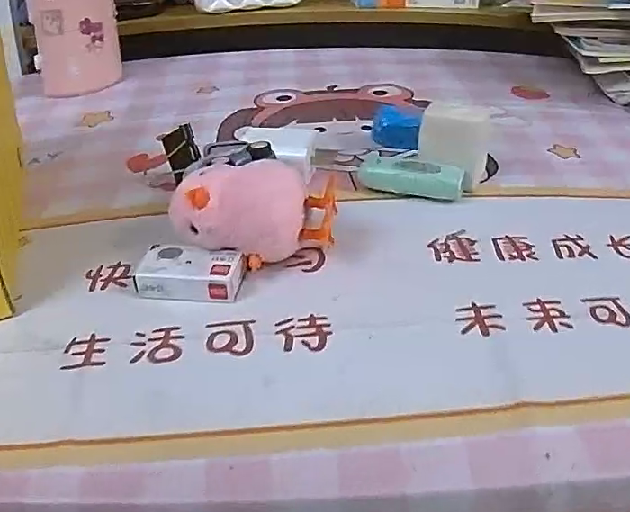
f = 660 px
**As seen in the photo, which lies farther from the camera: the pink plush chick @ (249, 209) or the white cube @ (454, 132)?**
The white cube

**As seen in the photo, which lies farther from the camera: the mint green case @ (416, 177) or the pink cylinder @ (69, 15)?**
The pink cylinder

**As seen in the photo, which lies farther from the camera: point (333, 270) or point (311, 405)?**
Point (333, 270)

